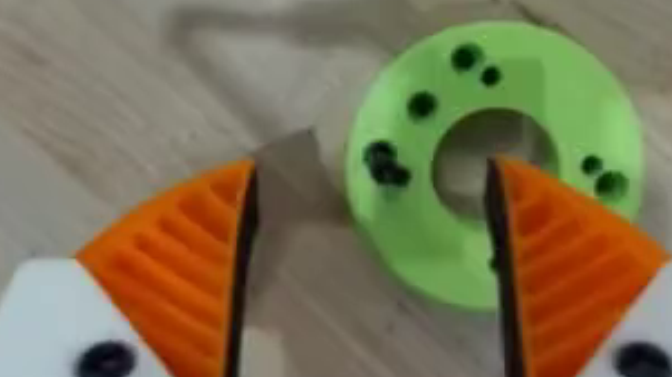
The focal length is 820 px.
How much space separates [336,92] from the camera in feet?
0.856

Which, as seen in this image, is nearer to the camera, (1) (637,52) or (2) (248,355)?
(1) (637,52)

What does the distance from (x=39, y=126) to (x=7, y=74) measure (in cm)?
1.9

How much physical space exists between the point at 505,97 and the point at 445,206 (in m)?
0.044

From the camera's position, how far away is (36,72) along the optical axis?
26.6 cm

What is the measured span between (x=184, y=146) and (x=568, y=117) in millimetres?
122

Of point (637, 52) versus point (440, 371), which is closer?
point (637, 52)

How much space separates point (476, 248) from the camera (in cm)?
24.7

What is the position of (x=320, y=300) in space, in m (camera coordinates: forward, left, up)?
(0.274, 0.005, -0.037)

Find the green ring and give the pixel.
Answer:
(414, 221)

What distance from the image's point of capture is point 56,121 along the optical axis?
0.882 feet

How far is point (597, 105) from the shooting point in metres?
0.237

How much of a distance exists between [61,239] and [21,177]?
0.081 ft

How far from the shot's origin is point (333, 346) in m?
0.277

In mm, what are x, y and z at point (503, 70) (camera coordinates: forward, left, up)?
(236, -49, 35)

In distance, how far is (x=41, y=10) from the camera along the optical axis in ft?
0.862

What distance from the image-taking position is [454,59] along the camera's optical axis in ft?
0.800
